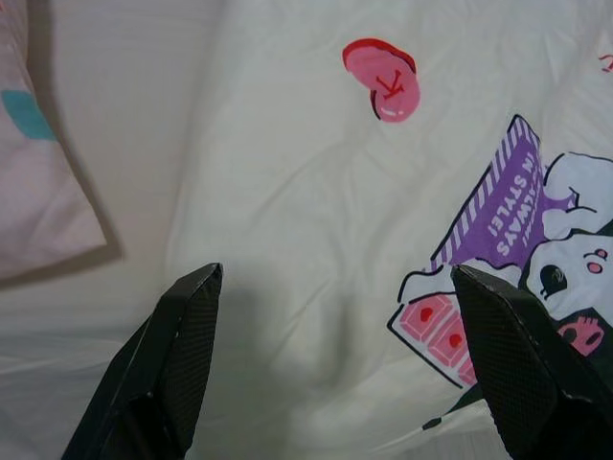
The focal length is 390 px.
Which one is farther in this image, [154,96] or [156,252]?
[154,96]

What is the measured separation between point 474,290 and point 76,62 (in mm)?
339

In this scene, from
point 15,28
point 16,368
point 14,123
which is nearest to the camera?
point 14,123

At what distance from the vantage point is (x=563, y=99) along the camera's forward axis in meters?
0.328

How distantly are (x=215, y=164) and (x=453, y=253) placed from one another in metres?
0.169

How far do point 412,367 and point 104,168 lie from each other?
258 millimetres

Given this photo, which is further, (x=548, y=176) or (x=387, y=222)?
(x=548, y=176)

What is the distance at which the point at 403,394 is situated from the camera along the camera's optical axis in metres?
0.266

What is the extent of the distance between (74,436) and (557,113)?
381mm

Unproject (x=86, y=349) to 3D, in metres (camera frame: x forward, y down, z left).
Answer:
(0.265, 0.087, 0.155)

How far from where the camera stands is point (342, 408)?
10.22 inches

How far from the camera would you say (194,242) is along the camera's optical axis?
0.238 m

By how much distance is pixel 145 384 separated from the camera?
0.216 ft

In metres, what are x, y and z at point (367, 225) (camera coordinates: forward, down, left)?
(0.252, 0.000, -0.039)

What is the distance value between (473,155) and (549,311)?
126 mm

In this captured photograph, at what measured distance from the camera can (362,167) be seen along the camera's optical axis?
266mm

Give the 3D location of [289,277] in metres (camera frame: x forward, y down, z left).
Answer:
(0.235, 0.032, 0.011)

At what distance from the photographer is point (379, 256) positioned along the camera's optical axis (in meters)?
0.249

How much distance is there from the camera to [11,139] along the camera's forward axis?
19.5 cm

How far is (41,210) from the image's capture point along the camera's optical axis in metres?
0.200

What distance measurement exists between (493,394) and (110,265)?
0.804ft

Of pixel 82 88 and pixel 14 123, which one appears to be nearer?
pixel 14 123

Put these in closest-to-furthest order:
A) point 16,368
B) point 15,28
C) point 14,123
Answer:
point 14,123 < point 15,28 < point 16,368
